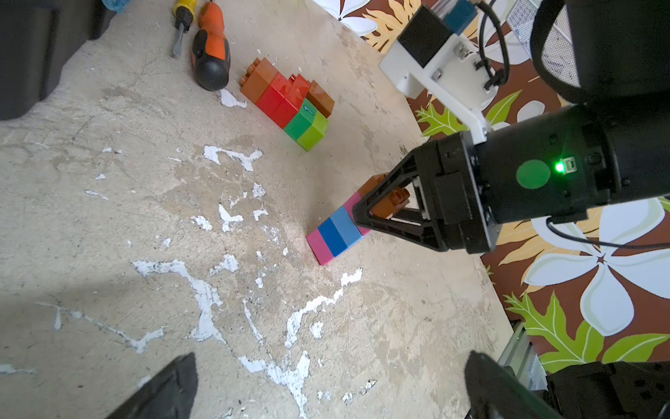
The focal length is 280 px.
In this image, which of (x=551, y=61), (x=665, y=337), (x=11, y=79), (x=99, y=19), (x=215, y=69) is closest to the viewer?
(x=11, y=79)

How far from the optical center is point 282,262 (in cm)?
24.8

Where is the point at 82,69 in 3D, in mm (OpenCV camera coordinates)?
(-176, -91, 197)

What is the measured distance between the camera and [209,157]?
0.240 metres

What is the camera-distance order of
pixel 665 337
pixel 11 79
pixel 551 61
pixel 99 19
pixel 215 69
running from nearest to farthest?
pixel 11 79, pixel 99 19, pixel 215 69, pixel 665 337, pixel 551 61

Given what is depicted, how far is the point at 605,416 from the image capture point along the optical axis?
0.298 meters

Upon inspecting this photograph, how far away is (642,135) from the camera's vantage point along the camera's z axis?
0.134 meters

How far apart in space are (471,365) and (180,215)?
0.641 feet

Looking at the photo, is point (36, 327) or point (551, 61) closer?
point (36, 327)

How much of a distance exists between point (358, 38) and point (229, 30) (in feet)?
1.432

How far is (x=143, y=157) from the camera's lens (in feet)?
0.661

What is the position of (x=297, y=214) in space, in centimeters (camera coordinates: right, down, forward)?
(-3.8, 0.5, 28.6)

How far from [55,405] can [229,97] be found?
24.9 centimetres

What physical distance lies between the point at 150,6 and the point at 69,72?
117 mm

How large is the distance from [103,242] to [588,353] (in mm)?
795

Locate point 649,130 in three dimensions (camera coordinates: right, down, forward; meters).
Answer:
(0.148, -0.035, 0.133)

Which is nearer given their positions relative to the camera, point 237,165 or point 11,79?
point 11,79

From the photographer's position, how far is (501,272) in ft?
2.187

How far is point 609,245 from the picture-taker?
53.5cm

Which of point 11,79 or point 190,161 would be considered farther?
point 190,161

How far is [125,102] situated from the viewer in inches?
8.22

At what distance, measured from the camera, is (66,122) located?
17.7 cm

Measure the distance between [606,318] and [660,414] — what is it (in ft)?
1.121
